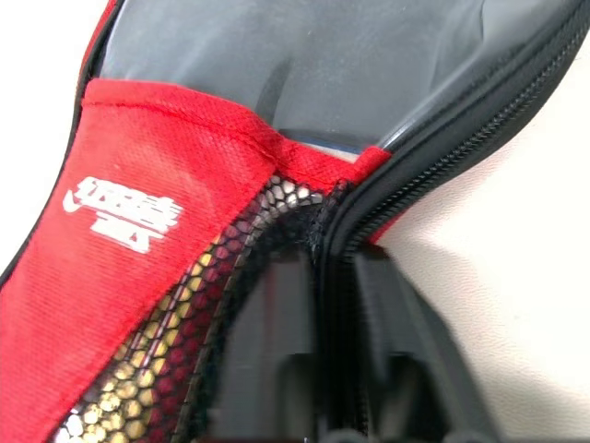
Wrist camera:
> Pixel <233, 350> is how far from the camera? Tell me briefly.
Looking through the camera, pixel <233, 350> is about 62 mm away.
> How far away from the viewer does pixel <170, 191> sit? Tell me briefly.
Pixel <170, 191> appears at a camera distance of 93 mm.
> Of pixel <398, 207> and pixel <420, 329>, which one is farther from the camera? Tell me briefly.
Between pixel <398, 207> and pixel <420, 329>, the one that lies farther from the camera is pixel <398, 207>.
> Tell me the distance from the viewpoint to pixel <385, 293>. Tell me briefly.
Measured from the camera, pixel <385, 293> is 69 mm away.
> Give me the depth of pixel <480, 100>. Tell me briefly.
The camera sees pixel <480, 100> at a depth of 85 mm.
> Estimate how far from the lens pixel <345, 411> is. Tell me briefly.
Measured from the camera, pixel <345, 411> is 74 mm away.
